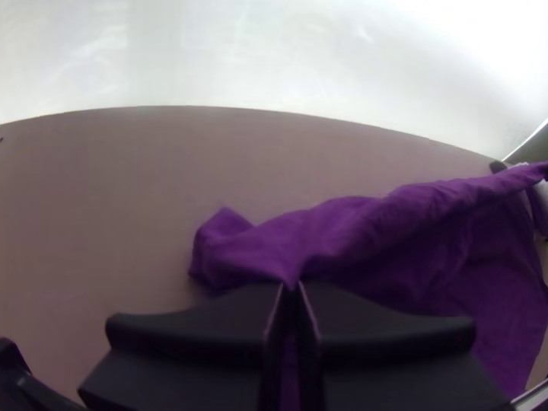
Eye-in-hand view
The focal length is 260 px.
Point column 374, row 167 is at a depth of twelve inches.
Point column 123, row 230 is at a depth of seven inches.
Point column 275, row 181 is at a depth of nine inches.
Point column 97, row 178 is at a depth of seven inches.
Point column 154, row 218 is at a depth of seven inches.
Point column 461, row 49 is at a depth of thirteen inches.
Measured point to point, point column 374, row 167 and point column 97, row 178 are eleven inches apart.
